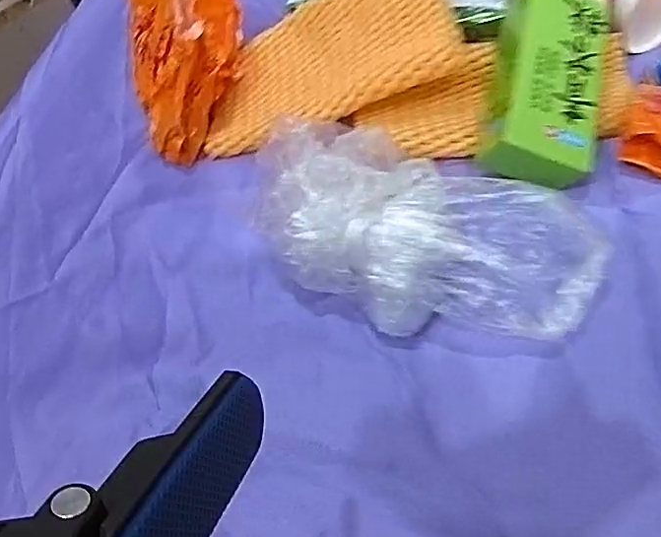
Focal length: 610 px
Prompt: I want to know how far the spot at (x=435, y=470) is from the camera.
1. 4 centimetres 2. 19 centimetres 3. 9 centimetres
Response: 2.

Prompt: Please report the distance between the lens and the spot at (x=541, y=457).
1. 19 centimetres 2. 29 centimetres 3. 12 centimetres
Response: 1.

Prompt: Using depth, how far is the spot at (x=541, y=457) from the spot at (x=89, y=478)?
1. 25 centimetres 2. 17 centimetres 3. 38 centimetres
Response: 2.

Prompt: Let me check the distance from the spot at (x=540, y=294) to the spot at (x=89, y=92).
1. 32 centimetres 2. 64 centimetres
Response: 1.

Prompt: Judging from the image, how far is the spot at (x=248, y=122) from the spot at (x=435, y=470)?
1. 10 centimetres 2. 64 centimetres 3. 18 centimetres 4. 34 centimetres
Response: 3.

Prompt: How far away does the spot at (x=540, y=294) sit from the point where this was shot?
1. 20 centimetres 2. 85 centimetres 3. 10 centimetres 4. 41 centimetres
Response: 1.

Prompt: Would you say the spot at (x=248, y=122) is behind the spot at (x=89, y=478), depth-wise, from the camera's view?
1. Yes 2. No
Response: 1.

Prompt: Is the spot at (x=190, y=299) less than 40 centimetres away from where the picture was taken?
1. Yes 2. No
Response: 1.

